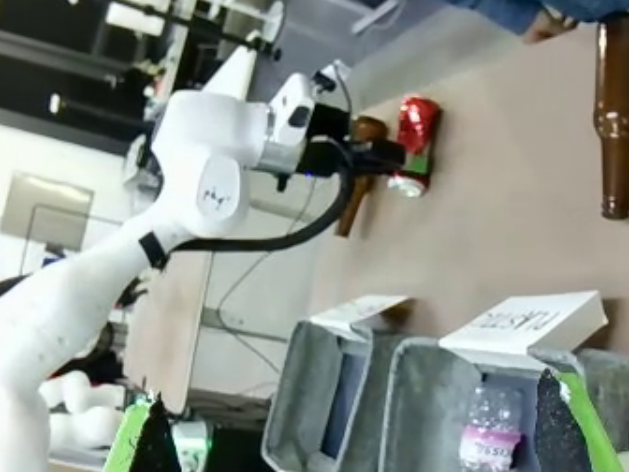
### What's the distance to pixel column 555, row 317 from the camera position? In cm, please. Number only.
49.9

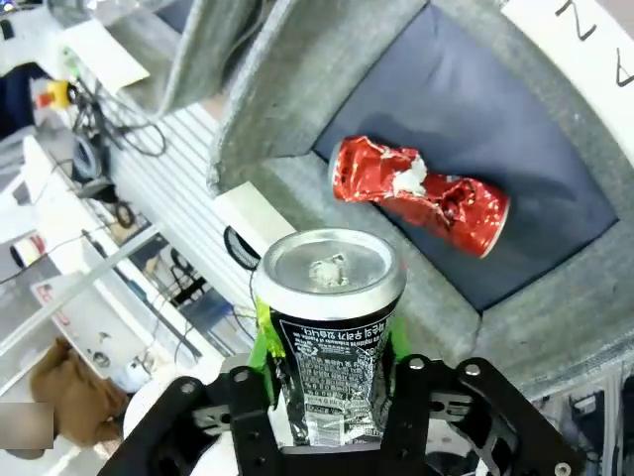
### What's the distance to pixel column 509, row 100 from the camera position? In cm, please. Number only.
18.1

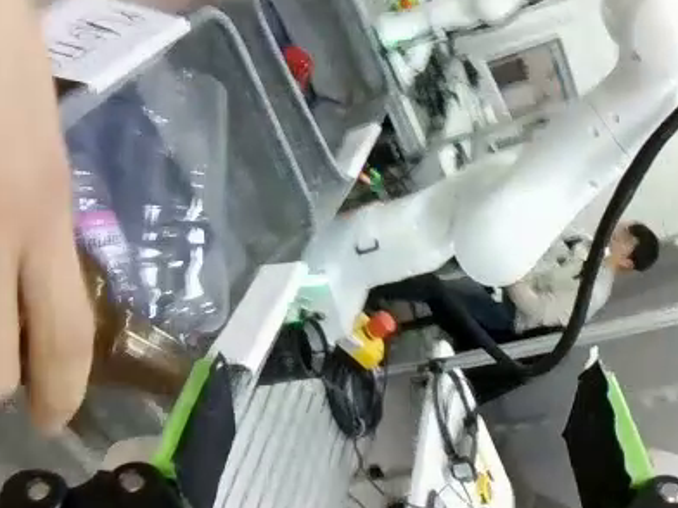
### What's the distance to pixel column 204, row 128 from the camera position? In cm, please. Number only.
51.9

